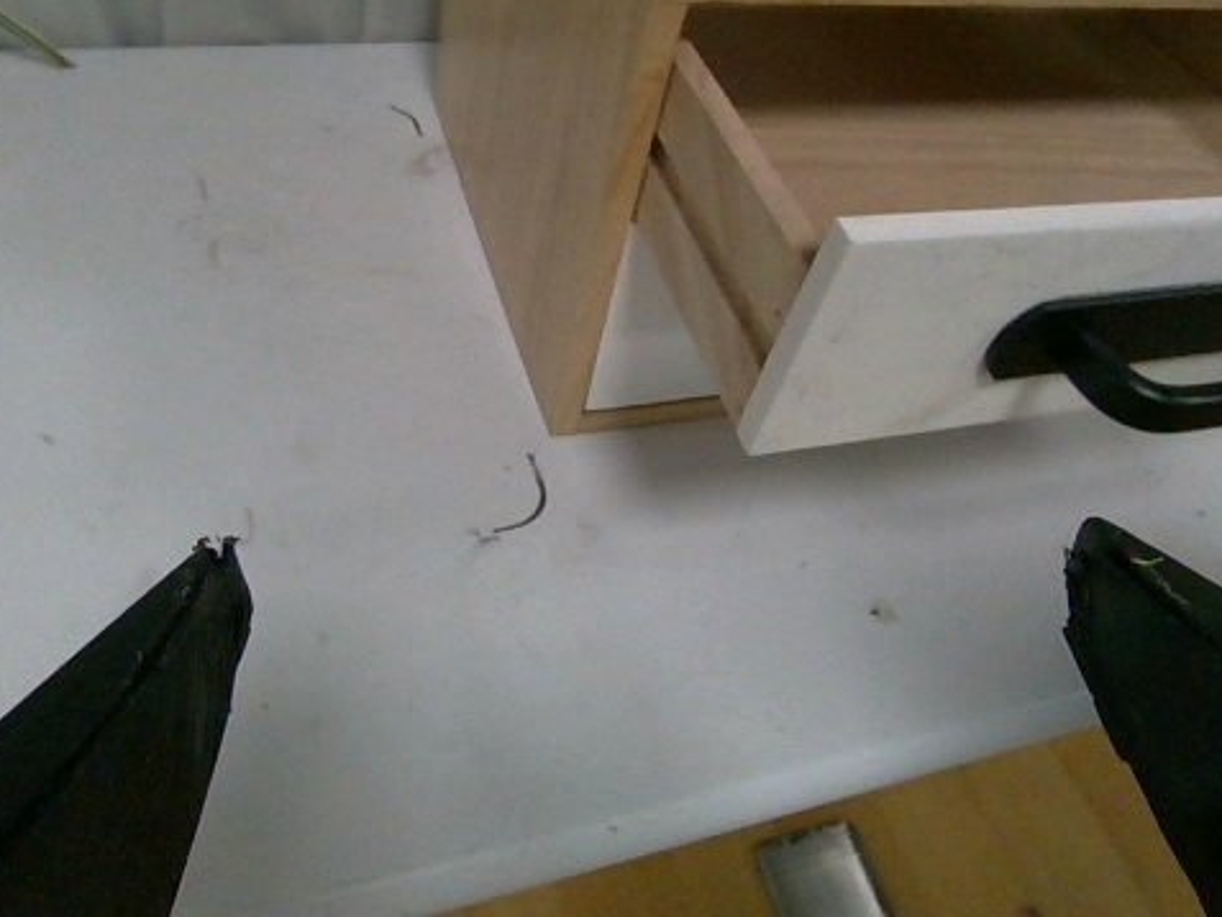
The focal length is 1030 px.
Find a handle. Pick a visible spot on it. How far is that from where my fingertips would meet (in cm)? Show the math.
Where the fingertips would meet: pixel (624, 532), depth ~ 10.2 cm
Handle: pixel (1084, 339), depth ~ 26.1 cm
Ahead = object depth - fingertip depth = 26.1 - 10.2 = 15.9 cm
Right of the fingertips ~ 13.2 cm
Down from the fingertips ~ -1.6 cm
Straight-line distance = sqrt(ahead**2 + right**2 + down**2) = sqrt(15.9**2 + 13.2**2 + (-1.6)**2) = 20.7 cm
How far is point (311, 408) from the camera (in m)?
0.407
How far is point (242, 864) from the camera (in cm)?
28.6
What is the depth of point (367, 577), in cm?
35.8
